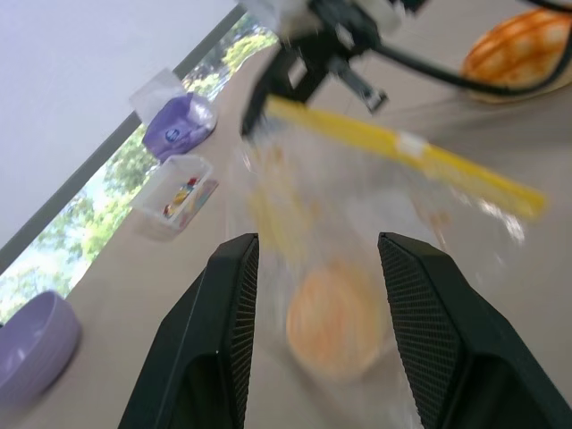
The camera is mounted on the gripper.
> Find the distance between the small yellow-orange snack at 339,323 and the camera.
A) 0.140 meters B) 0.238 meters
B) 0.238 meters
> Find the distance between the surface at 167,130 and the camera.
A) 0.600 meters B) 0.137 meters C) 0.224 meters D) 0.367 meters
A) 0.600 meters
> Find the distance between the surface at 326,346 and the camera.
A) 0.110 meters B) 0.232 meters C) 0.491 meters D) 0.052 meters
B) 0.232 meters
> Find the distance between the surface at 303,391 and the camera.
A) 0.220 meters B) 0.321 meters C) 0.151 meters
A) 0.220 meters
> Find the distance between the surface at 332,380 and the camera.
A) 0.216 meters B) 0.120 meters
A) 0.216 meters
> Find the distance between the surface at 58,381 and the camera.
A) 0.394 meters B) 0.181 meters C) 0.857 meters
A) 0.394 meters
